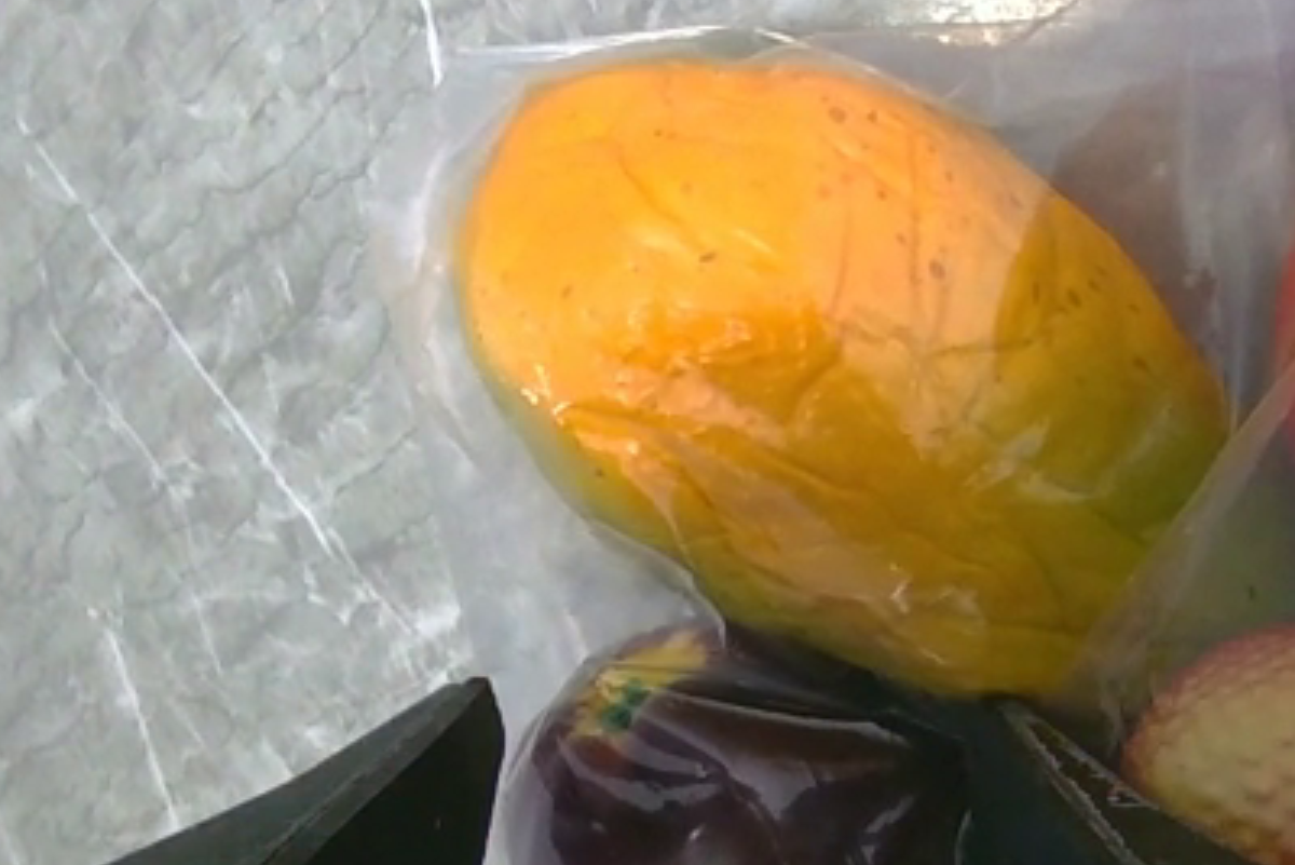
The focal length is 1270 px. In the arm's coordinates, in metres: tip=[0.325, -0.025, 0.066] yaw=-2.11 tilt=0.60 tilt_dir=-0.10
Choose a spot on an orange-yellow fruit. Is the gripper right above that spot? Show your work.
Orange-yellow fruit: at (794, 328)
Going straight down, the gripper lands at: (728, 722)
Gap right in the picture ≈ 0.009 m
Gap up in the picture ≈ 0.047 m
Picture right, in the arm's axes = (cos(yaw), sin(yaw)) = (cos(-2.11), sin(-2.11)) = (-0.513, -0.858)
Picture up, in the arm's axes = (-sin(yaw), cos(yaw)) = (0.858, -0.513)
Move = gap right · picture right + gap up · picture up = 0.009 · (-0.513, -0.858) + 0.047 · (0.858, -0.513) = (0.036, -0.032) m
New position = tip + move = (0.325, -0.025) + (0.036, -0.032) = (0.361, -0.057) m
Length of the move = √(0.036² + (-0.032)²) = 0.048 m
Lined up (within 0.02 m)? 0.048 ≥ 0.02, so no
